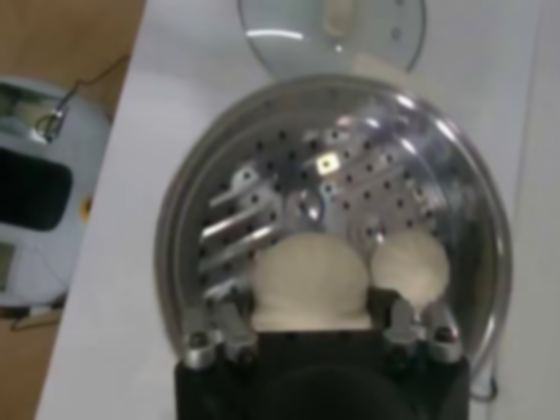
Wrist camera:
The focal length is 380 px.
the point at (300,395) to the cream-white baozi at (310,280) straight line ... 0.103 metres
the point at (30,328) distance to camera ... 1.136 metres
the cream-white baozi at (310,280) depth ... 0.226 metres
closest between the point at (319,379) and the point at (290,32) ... the point at (319,379)
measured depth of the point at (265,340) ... 0.162 metres
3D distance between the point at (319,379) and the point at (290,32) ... 0.523 metres
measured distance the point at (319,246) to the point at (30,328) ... 1.224 metres
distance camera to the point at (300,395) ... 0.126 metres
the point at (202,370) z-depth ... 0.144 metres
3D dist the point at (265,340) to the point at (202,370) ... 0.030 metres
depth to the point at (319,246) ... 0.234 metres
